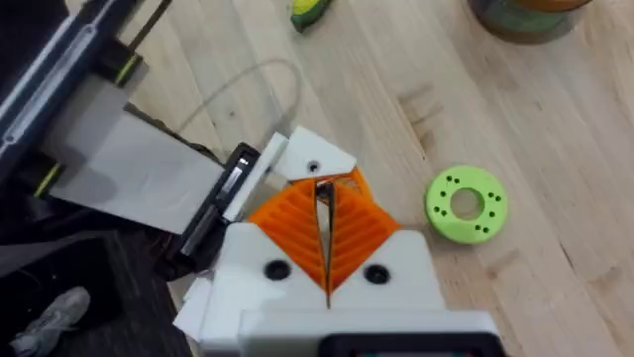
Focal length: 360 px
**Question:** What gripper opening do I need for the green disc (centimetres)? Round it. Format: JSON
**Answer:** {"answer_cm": 9}

